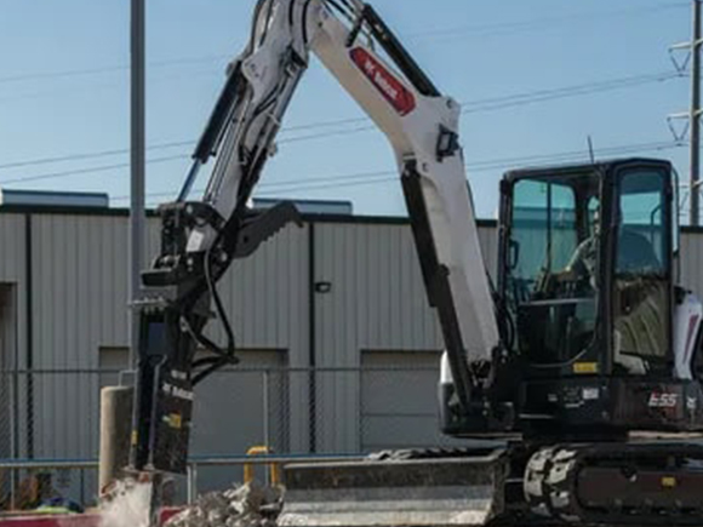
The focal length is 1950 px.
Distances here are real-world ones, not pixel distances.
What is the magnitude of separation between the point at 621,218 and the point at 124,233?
17730 mm

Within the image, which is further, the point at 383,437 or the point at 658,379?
the point at 383,437

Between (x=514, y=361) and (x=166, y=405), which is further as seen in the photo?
(x=514, y=361)

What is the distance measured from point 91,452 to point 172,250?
17.5 meters

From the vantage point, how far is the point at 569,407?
18.5 metres

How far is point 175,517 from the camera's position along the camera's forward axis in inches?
707

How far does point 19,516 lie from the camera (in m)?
21.3

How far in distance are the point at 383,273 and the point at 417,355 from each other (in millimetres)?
1698

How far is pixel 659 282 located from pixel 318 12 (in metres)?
4.24

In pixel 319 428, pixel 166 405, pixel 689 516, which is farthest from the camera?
pixel 319 428

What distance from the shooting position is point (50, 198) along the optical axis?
35360 millimetres

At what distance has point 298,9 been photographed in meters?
17.7

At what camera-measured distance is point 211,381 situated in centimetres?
3442

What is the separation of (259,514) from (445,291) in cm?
275

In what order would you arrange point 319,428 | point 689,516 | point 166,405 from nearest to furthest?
point 166,405, point 689,516, point 319,428

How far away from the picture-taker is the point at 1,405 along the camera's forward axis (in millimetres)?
34093

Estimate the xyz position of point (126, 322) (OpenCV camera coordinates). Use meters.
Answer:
(-4.01, 1.06, 34.71)

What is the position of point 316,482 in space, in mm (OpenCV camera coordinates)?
(-331, 2099, 18653)

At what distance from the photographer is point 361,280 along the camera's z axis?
3613cm

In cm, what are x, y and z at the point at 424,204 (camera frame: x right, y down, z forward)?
(70, -57, 1858)

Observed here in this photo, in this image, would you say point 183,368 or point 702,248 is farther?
point 702,248

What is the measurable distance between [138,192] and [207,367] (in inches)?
213

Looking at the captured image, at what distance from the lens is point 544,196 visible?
1924 centimetres
